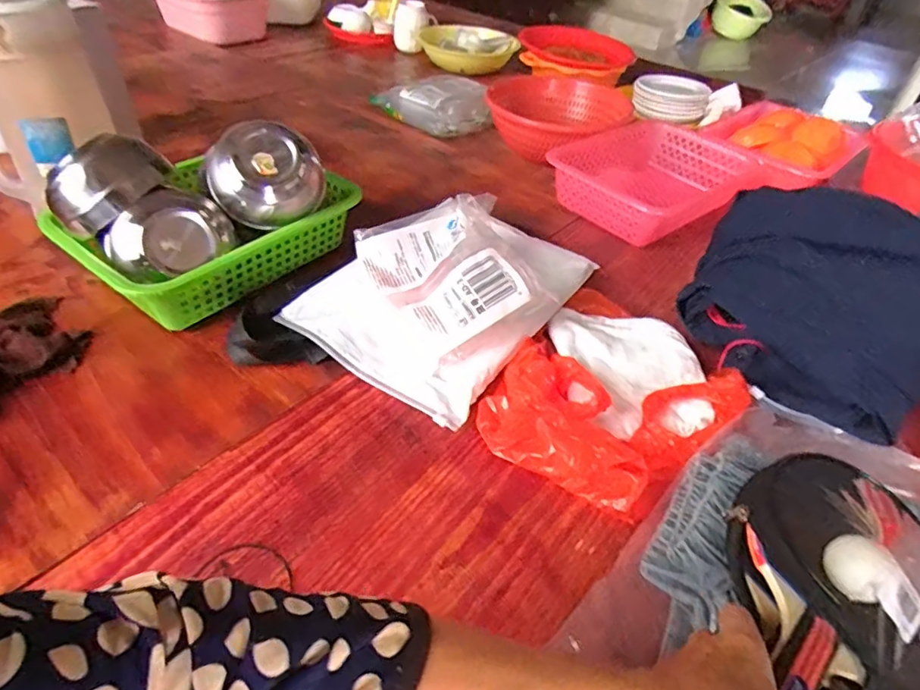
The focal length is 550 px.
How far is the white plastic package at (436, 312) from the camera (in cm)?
59.3
